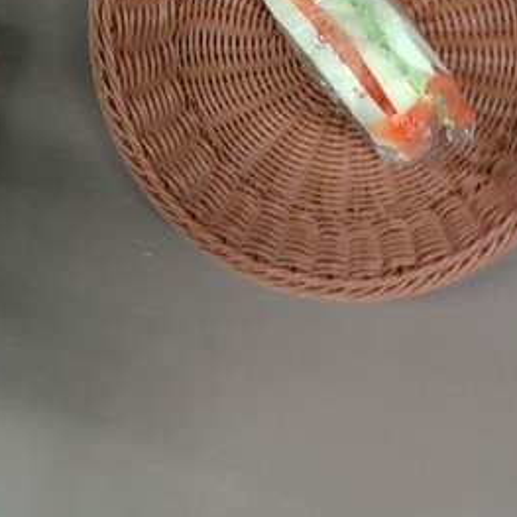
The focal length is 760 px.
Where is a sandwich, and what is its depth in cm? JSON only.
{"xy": [360, 42], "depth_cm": 40.0}
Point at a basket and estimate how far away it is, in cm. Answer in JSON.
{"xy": [195, 138], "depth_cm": 47.3}
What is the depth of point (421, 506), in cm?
57.0
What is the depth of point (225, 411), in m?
0.559
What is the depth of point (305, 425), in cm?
55.7
